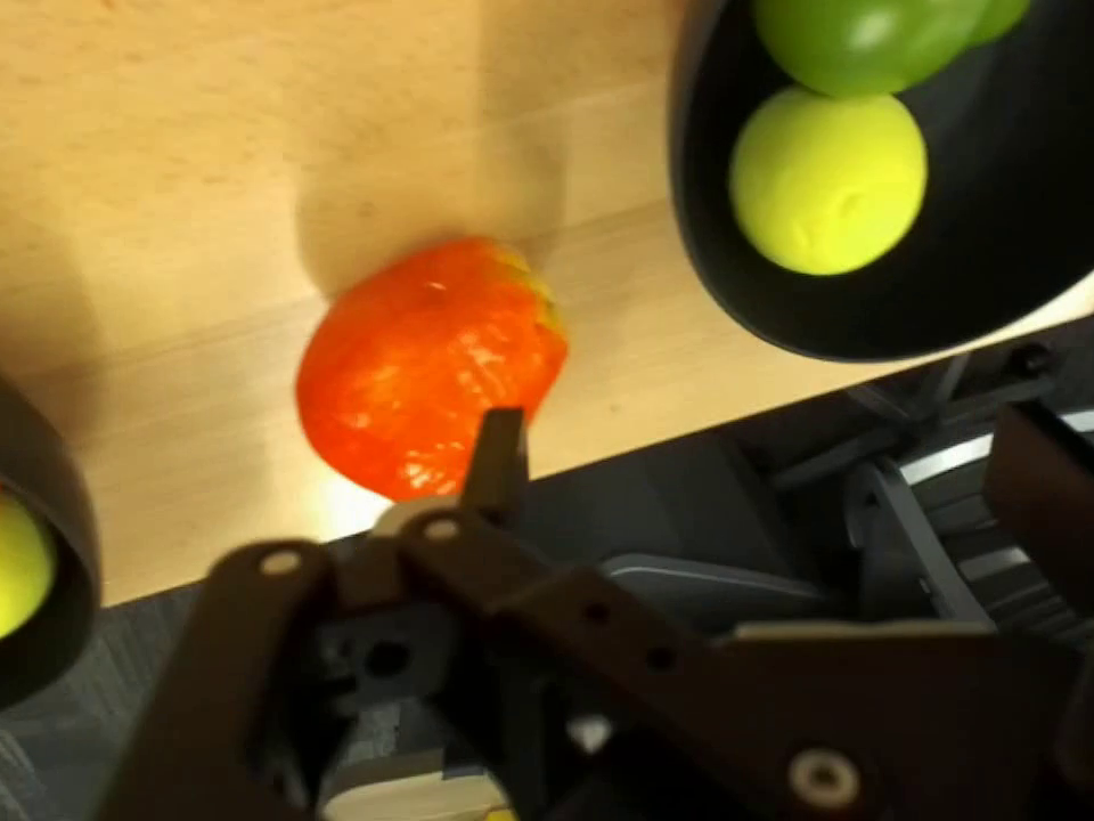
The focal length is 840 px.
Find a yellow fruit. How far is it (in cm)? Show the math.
Location: (829, 161)
Endpoints: (731, 174), (923, 191)
Size in the image = √((923 − 731)² + (191 − 174)²) = 193 px
Physical size ≈ 5.7 cm
Distance from the camera = focal length × physical size ÷ size in the image = 840 × 5.7 ÷ 193 = 24.8 cm
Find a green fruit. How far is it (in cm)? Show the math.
Location: (859, 47)
Endpoints: (766, 48), (964, 48)
Size in the image = 964 − 766 = 198 px
Physical size ≈ 5.2 cm
Distance from the camera = focal length × physical size ÷ size in the image = 840 × 5.2 ÷ 198 = 22.1 cm
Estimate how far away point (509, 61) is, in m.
0.251
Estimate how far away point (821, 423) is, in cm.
168.4
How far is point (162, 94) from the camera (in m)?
0.234
